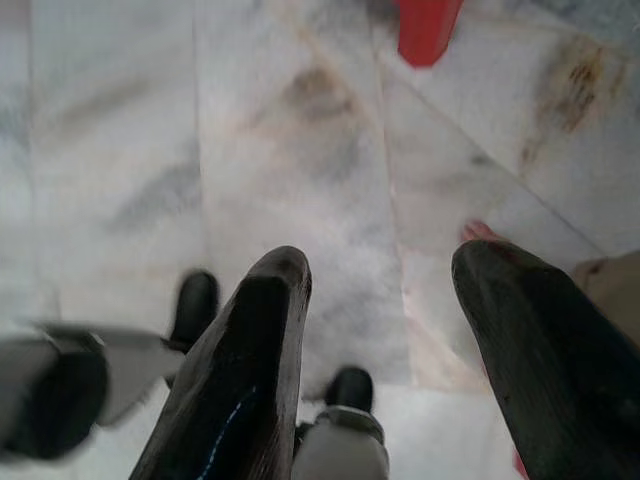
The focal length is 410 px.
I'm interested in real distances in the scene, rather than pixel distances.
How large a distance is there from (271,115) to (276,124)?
1.8cm

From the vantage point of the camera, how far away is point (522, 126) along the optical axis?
638 mm

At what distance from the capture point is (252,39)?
2.237 ft

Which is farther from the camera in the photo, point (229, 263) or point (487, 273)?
point (229, 263)

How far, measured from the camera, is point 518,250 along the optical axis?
0.297ft

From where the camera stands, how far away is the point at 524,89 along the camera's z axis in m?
0.640

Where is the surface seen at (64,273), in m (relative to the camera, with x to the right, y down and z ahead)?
(-0.447, 0.065, 0.697)

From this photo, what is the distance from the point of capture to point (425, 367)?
0.633m

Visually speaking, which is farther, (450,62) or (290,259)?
(450,62)

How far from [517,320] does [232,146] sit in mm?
664

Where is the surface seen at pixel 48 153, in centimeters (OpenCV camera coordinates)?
(-48.0, -14.5, 70.4)

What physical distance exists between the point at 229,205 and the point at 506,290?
2.072 ft

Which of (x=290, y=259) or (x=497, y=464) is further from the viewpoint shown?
(x=497, y=464)

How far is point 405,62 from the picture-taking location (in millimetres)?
659

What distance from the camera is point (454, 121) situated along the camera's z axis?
0.646m

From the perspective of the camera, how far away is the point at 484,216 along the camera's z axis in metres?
0.633

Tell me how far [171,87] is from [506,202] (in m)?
0.590

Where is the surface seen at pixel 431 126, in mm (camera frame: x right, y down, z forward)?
(178, -176, 649)

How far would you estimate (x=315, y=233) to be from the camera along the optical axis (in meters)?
0.656

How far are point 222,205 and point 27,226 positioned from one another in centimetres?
35.7

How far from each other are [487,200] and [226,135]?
442 millimetres
